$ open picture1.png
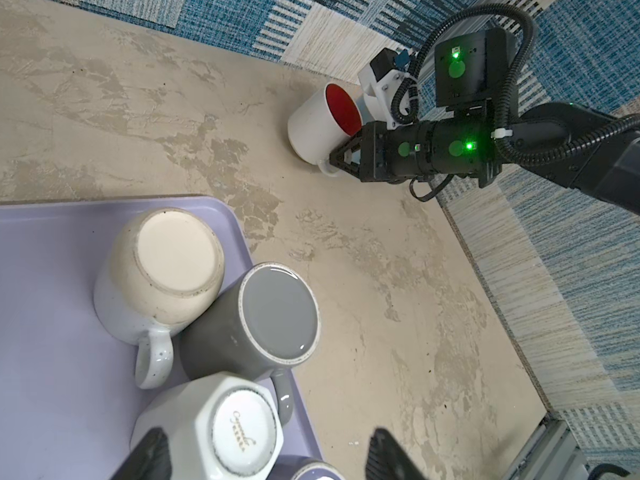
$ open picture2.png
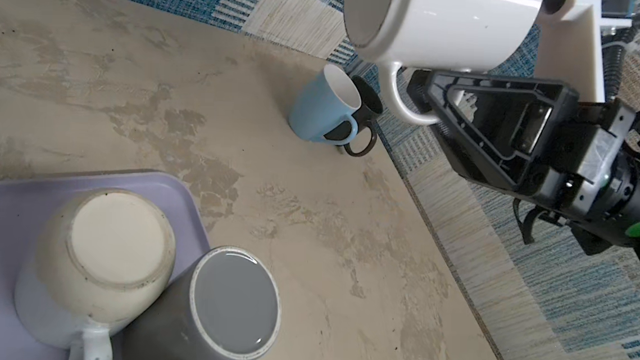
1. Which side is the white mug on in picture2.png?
Left
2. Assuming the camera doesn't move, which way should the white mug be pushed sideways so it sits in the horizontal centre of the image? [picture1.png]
Right
